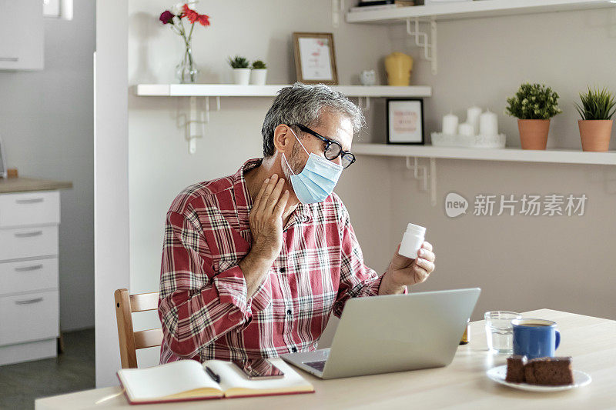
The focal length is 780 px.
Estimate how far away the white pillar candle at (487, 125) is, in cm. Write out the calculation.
Edges: (488, 111), (488, 136)
Physical size ≈ 10.3 cm
Apparent size = 136 − 111 = 25 px
Depth = focal length × physical size ÷ apparent size = 780 × 10.3 ÷ 25 = 321.4 cm
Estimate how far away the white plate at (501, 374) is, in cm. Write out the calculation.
Edges: (486, 375), (589, 383)
Physical size ≈ 19.4 cm
Apparent size = √((589 − 486)² + (383 − 375)²) = 103 px
Depth = focal length × physical size ÷ apparent size = 780 × 19.4 ÷ 103 = 146.9 cm
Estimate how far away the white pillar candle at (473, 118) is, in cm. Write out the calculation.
Edges: (479, 107), (474, 134)
Physical size ≈ 11.6 cm
Apparent size = √((479 − 474)² + (134 − 107)²) = 27 px
Depth = focal length × physical size ÷ apparent size = 780 × 11.6 ÷ 27 = 335.1 cm
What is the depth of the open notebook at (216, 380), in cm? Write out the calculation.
Edges: (121, 385), (299, 373)
Physical size ≈ 31.7 cm
Apparent size = √((299 − 121)² + (385 − 373)²) = 178 px
Depth = focal length × physical size ÷ apparent size = 780 × 31.7 ÷ 178 = 138.9 cm
